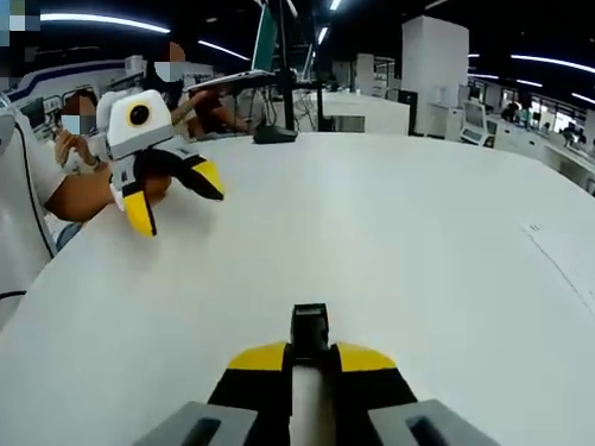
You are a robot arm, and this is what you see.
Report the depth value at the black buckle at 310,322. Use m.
About 0.138 meters.
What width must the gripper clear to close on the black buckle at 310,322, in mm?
About 20 millimeters.
